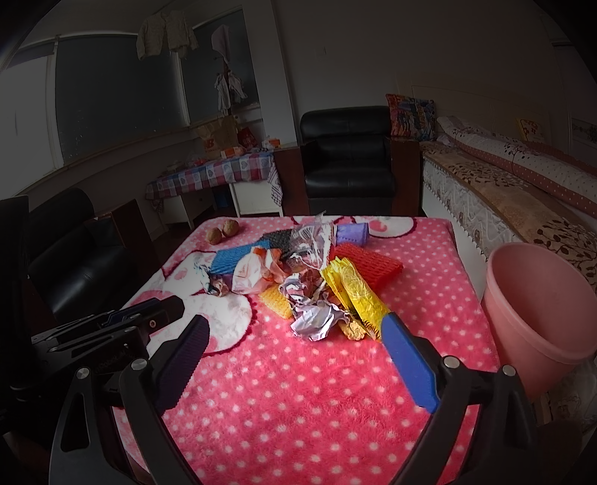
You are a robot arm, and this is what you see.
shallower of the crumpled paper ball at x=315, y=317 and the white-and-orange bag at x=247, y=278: The crumpled paper ball.
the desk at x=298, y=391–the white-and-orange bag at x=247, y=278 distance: 0.151 m.
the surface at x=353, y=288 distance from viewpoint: 0.209 m.
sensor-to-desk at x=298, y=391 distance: 0.174 m.
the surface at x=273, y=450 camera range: 0.127 m.
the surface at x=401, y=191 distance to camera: 1.279 m.
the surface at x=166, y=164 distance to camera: 1.928 m.
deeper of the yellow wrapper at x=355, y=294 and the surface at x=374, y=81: The surface at x=374, y=81.
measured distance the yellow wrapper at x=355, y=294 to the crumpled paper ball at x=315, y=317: 0.047 m.
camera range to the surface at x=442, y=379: 0.061 m.
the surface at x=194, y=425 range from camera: 0.145 m.
